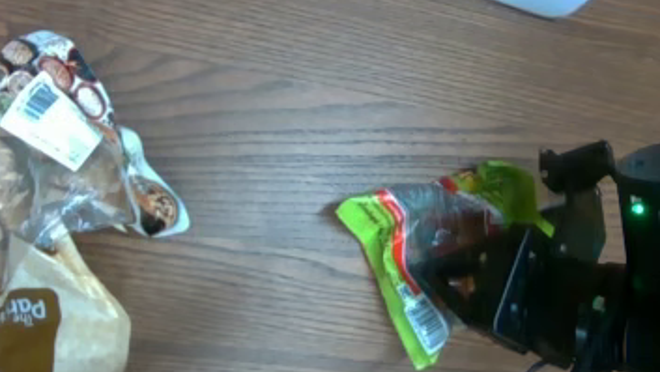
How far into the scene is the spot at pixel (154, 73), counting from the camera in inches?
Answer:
16.6 inches
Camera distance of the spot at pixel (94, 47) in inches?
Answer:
16.4 inches
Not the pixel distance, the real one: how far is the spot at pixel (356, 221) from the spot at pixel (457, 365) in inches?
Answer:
5.4 inches
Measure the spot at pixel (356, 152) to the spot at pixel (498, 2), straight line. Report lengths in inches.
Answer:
6.7 inches
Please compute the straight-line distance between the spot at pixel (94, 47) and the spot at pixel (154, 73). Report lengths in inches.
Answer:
1.6 inches
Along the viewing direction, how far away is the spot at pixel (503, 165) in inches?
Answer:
18.4 inches
